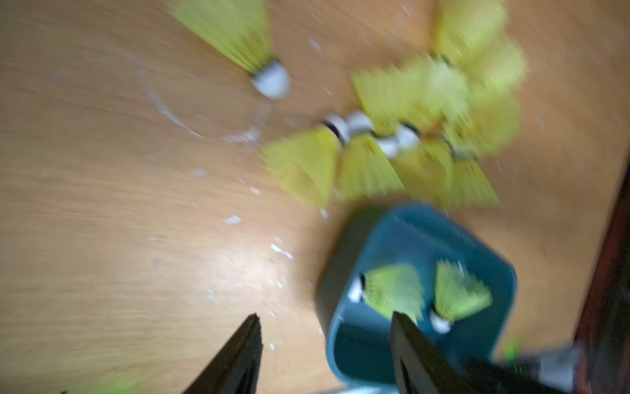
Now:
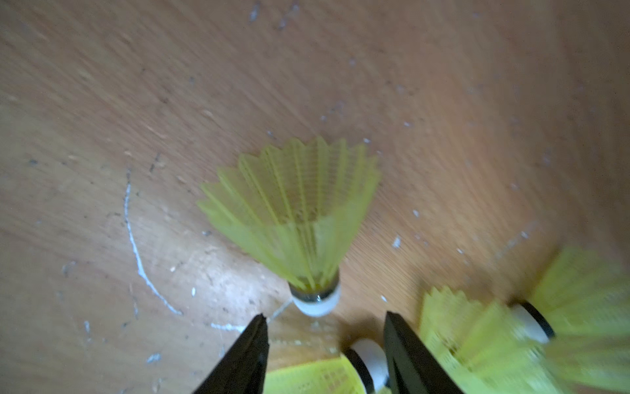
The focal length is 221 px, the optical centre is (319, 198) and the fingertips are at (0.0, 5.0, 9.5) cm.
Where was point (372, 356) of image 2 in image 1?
[336, 120]
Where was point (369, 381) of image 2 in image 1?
[339, 134]
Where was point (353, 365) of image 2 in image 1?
[327, 126]
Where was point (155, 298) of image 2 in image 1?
[182, 129]
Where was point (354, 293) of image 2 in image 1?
[305, 92]
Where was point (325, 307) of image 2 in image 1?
[277, 85]
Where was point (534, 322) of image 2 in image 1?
[442, 60]
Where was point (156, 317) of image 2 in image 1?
[189, 142]
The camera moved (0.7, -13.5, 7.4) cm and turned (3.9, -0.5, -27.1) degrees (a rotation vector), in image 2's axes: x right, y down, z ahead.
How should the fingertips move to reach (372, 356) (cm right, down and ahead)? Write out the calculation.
In image 1: (336, 120)
Lens distortion: small, but non-square pixels can throw off triangulation
Estimated depth ≈ 13.8 cm
Right of the camera ≈ 3.3 cm
Down from the camera ≈ 9.3 cm
Offset = (right, down, depth) - fingertips = (3.3, 9.3, 13.8) - (0.0, 5.0, 9.5) = (3.3, 4.3, 4.3) cm
Between the fingers? no
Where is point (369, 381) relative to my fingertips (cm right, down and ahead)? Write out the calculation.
In image 1: (339, 134)
Lens distortion: small
Corrected for the turn = (339, 134) rotated by (-3.9, 0.5, 27.1) degrees = (364, 166)
Disparity in y = 166 - 381 = -215 px
Pixels from centre = 166 - 198 = -32 px
Depth = (focal length · move down - pixels from centre · move ahead) / disparity = (221 · (-13.5) - (-32) · 7.4) / (-215) = (-2983.5 - (-236.8)) / (-215) = -2746.7 / (-215) = 12.8 cm
Right of the camera ≈ 2.9 cm
Down from the camera ≈ 10.0 cm
Offset = (right, down, depth) - fingertips = (2.9, 10.0, 12.8) - (0.0, 5.0, 9.5) = (2.9, 5.0, 3.3) cm
Between the fingers? no
